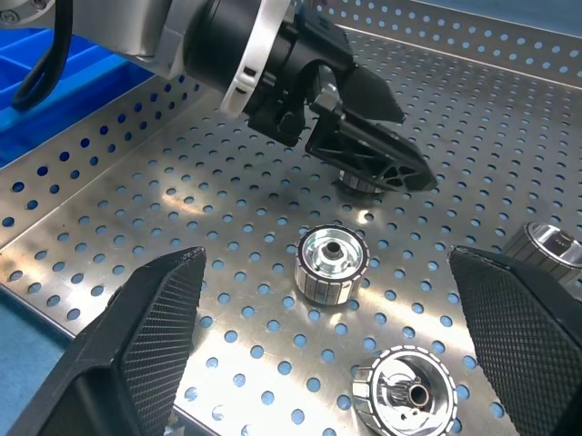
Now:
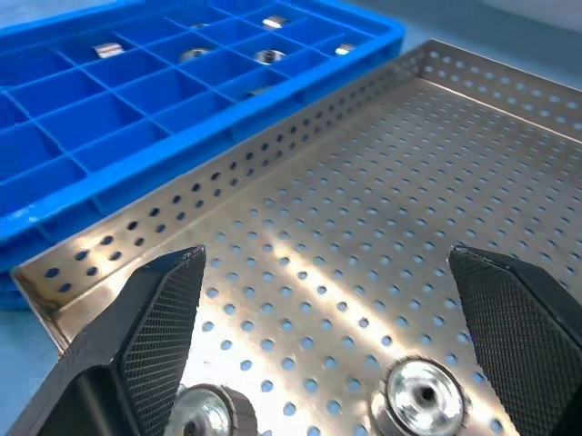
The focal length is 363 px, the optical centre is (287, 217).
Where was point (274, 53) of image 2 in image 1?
hidden
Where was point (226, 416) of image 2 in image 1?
hidden
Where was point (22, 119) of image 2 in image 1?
out of view
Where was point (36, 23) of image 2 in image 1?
out of view
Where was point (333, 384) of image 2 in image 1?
[261, 270]
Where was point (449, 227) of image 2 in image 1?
hidden
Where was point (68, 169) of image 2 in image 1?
out of view
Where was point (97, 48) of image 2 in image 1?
out of view
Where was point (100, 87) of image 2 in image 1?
out of view
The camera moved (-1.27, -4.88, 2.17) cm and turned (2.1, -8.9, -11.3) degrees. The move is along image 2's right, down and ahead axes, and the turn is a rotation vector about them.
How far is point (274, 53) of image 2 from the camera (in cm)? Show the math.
Same point in image 1: hidden, so can't triangulate
Depth by eye ~ 36.5 cm
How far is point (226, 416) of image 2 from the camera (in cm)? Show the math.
Same point in image 1: hidden, so can't triangulate
Depth by eye ~ 14.5 cm
